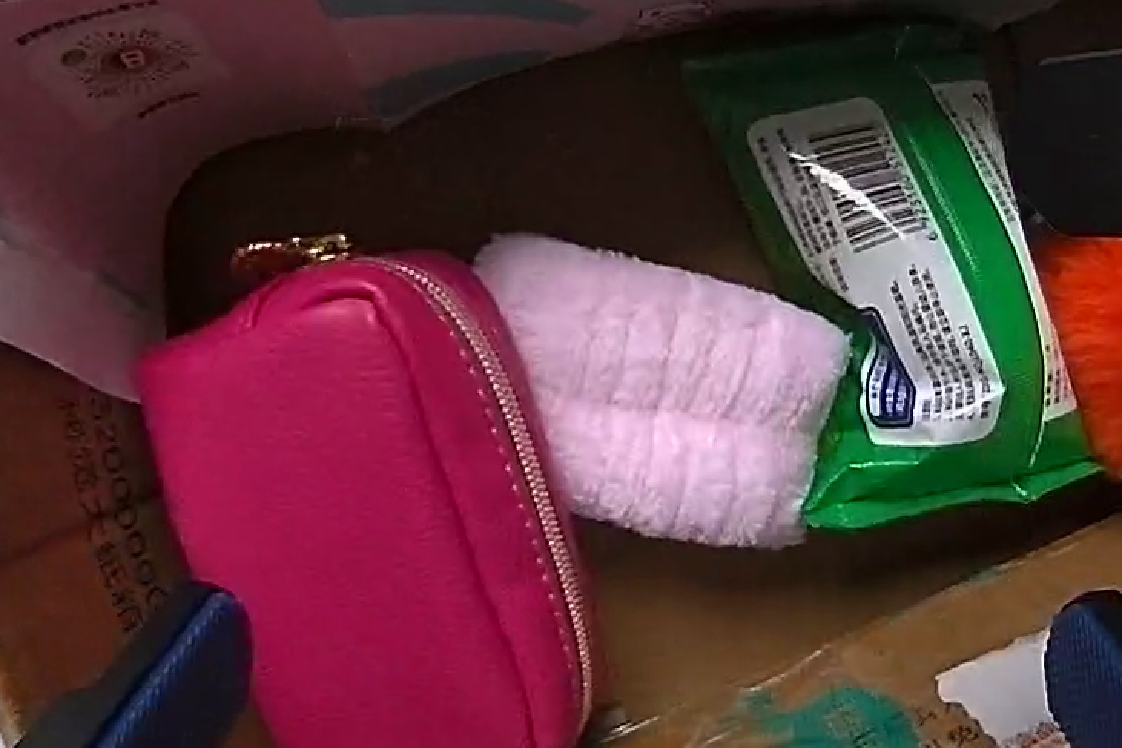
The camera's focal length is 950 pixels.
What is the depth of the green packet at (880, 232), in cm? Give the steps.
Physical size ≈ 10.5 cm
Endpoints: (827, 38), (955, 506)
Size in pixels = √((955 - 827)² + (506 - 38)²) = 485 px
Distance = focal length × physical size / size in pixels = 950 × 10.5 / 485 = 20.6 cm
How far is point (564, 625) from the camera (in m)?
0.156
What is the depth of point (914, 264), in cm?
18.4
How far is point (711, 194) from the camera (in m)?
0.212
